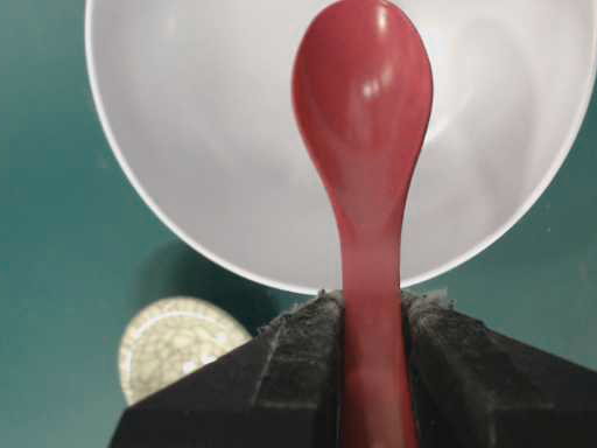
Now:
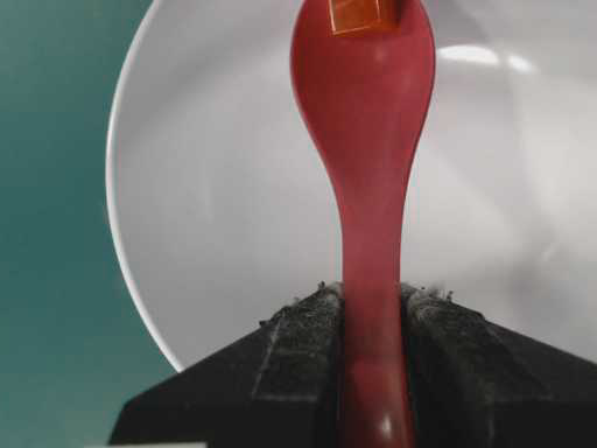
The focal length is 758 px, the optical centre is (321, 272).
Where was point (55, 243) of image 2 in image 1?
[39, 114]
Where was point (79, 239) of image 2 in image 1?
[61, 109]
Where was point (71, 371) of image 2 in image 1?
[61, 233]
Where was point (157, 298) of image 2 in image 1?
[127, 136]
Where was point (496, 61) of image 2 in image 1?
out of view
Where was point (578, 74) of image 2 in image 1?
out of view
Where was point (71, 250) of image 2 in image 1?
[54, 120]
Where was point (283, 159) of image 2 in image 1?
[236, 15]
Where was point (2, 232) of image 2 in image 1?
out of view
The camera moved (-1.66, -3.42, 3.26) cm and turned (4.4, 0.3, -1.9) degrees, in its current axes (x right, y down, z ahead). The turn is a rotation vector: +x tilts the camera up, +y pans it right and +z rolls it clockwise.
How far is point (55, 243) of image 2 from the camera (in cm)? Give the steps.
Same point in image 1: (39, 114)
Lens distortion: small
Corrected for the turn = (39, 114) rotated by (-4.4, -0.3, 1.9) degrees = (43, 164)
Disparity in y = 164 - 243 = -79 px
Pixels from centre = 164 - 272 = -108 px
Depth = (focal length * move down - pixels from centre * move ahead) / disparity = (758 * (-3.42) - (-108) * 3.26) / (-79) = (-2592.36 - (-352.08)) / (-79) = -2240.28 / (-79) = 28.4 cm
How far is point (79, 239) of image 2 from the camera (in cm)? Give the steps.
Same point in image 1: (61, 109)
Lens distortion: small
Corrected for the turn = (61, 109) rotated by (-4.4, -0.3, 1.9) degrees = (65, 160)
Disparity in y = 160 - 239 = -79 px
Pixels from centre = 160 - 272 = -112 px
Depth = (focal length * move down - pixels from centre * move ahead) / disparity = (758 * (-3.42) - (-112) * 3.26) / (-79) = (-2592.36 - (-365.12)) / (-79) = -2227.24 / (-79) = 28.2 cm
